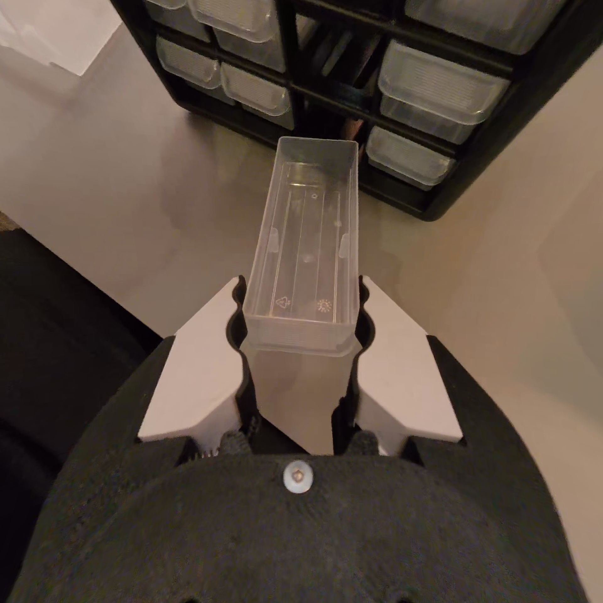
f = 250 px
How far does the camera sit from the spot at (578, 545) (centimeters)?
Roughly 16.8 cm from the viewpoint.
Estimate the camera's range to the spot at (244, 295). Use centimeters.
Somewhere near 12.7 cm.
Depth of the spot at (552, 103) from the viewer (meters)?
0.213 m.
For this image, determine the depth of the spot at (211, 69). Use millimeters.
I'd estimate 184 mm.
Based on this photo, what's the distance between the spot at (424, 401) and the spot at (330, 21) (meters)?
Best guess: 0.171 m.
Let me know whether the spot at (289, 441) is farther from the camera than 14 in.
No
